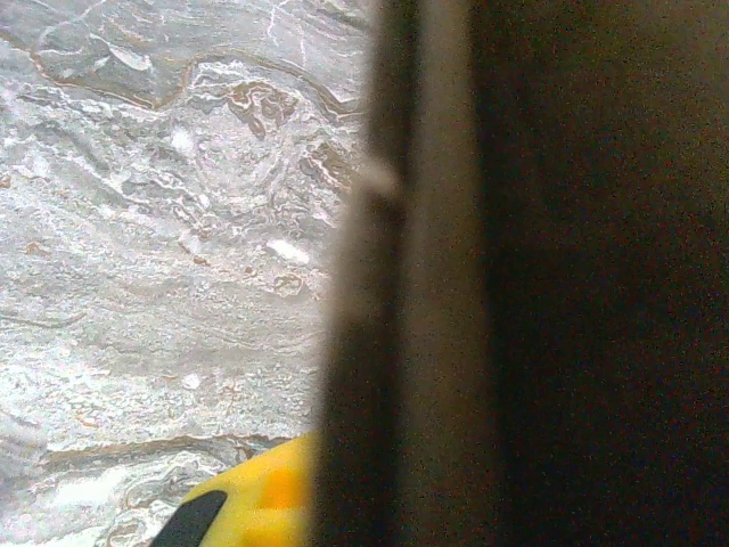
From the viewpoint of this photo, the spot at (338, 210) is 0.36 meters away.
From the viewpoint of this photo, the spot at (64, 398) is 0.27 meters away.
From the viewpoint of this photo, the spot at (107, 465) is 0.27 meters away.
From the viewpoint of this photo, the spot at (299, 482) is 0.07 meters away.
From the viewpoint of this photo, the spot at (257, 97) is 0.35 meters away.
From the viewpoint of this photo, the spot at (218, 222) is 0.32 meters away.
